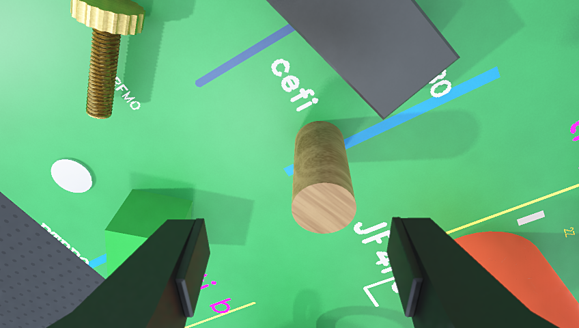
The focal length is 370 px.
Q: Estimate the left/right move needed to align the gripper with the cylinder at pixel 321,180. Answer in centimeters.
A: right 1.1
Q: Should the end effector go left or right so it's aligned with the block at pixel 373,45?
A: right
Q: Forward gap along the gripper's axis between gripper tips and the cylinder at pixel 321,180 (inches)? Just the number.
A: 2.4
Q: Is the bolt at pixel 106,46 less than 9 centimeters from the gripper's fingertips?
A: Nope.
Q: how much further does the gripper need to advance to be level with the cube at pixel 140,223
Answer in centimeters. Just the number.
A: 9.3
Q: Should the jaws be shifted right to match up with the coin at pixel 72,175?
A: Nope.
